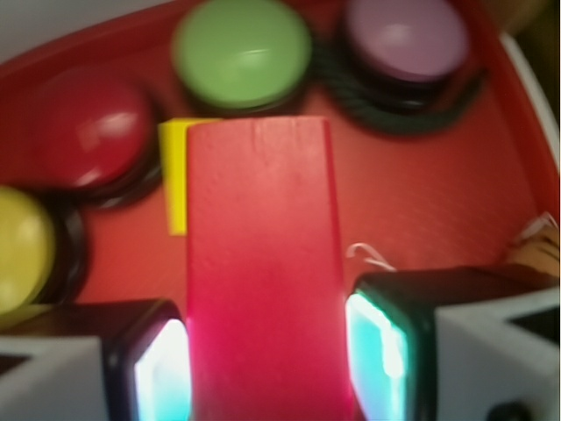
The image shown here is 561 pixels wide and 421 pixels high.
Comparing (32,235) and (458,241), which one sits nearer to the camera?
(32,235)

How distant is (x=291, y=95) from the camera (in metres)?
0.17

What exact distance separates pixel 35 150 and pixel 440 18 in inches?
9.94

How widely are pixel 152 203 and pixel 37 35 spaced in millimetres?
145

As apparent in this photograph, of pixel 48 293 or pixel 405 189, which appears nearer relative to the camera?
pixel 48 293

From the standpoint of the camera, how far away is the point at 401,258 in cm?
17.6

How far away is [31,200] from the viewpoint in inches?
5.87

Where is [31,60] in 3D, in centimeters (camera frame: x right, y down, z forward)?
(-16.0, -10.5, 17.9)

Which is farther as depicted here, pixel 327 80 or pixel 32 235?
pixel 327 80

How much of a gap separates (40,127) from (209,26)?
0.11 metres

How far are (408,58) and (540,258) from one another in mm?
135

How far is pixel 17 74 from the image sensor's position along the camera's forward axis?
0.18 metres

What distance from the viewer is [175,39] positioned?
0.19 metres

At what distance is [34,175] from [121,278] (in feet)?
0.29

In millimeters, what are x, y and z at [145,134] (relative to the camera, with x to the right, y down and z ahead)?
(-67, -44, 156)

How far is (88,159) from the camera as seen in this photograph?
15.2 centimetres

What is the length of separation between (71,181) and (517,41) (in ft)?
1.10

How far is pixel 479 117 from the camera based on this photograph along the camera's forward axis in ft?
0.62

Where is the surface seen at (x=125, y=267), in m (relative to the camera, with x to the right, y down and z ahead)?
(-0.084, 0.031, 0.171)

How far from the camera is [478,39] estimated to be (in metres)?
0.19

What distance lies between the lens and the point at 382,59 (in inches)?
6.35
